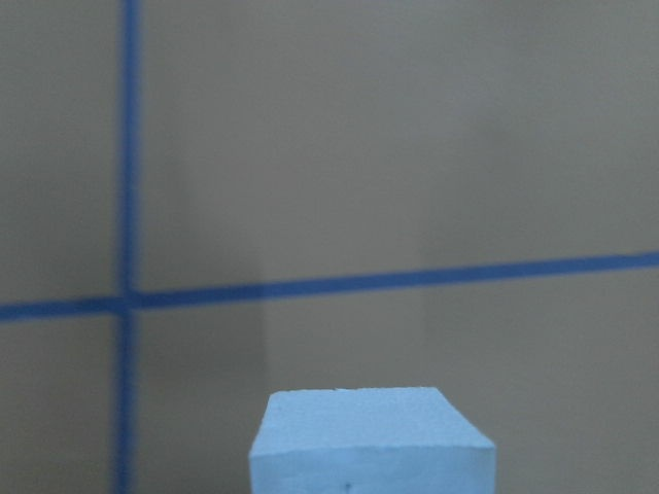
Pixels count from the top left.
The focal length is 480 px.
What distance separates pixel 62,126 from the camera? 27.1 cm
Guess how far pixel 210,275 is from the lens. 27.2 cm
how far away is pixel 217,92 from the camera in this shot 28.3 cm
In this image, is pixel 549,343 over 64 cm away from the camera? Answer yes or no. no
